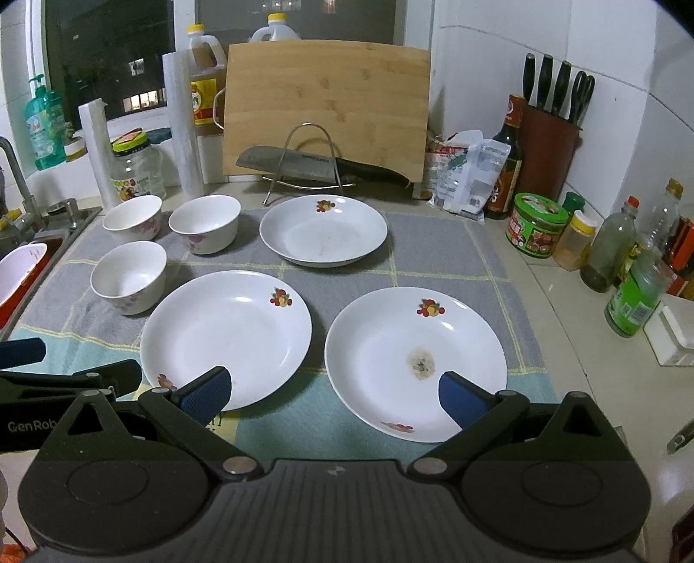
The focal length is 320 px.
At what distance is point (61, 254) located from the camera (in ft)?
1.442

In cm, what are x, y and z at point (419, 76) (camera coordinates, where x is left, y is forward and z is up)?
(-14.1, 44.1, 37.3)

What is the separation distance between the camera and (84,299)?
1.177 ft

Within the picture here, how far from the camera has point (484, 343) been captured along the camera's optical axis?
30.9 centimetres

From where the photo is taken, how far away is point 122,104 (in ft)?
1.886

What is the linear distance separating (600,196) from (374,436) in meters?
0.539

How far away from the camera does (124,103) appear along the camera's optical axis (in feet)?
1.882

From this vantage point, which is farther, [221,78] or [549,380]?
[221,78]

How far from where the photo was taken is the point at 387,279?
1.353ft

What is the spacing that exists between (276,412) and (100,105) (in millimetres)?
645

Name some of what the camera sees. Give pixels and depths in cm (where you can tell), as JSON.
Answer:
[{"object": "stained plate", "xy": [414, 362], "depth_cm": 31.3}, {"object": "back plate", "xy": [323, 230], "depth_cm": 48.1}, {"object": "grey checked mat", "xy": [434, 243], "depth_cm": 47.7}, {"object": "wire rack", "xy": [334, 160]}]

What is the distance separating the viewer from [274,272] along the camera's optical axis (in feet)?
1.362

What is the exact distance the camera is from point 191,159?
1.670ft

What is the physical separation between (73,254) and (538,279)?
79.1 centimetres

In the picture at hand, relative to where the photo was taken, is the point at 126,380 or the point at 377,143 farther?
the point at 377,143

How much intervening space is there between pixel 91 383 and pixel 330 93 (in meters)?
0.525

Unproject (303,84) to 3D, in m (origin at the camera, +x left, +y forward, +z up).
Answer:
(0.055, 0.452, 0.354)

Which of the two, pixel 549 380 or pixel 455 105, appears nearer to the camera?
pixel 549 380
